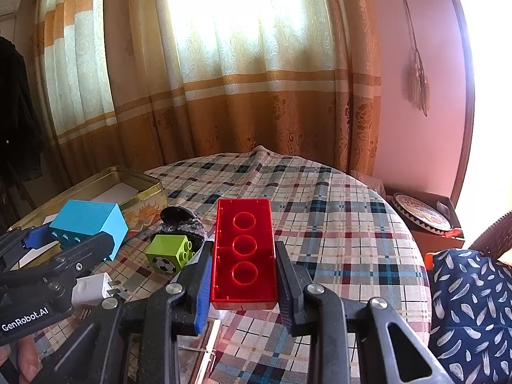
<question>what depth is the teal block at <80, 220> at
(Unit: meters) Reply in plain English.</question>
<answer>0.138 meters.</answer>
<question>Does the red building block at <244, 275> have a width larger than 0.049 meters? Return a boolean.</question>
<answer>false</answer>
